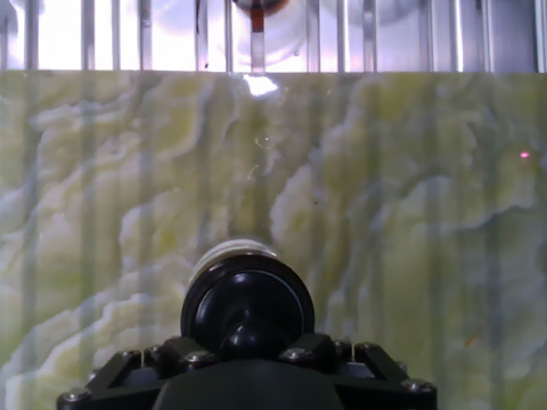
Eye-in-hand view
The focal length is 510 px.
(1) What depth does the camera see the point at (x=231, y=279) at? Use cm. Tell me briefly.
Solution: 21.1 cm, roughly.
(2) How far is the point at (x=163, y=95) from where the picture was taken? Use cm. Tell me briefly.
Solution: 36.0 cm from the camera.
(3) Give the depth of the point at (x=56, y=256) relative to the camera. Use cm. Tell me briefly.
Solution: Estimated at 35.2 cm.
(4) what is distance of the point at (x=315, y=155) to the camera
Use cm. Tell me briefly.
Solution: Depth: 36.2 cm.
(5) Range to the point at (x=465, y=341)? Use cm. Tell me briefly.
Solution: 36.1 cm or so.
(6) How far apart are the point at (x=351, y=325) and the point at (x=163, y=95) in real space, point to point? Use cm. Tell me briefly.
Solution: Around 20.7 cm, point to point.
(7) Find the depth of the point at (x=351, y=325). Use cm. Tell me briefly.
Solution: I'd say 35.9 cm.
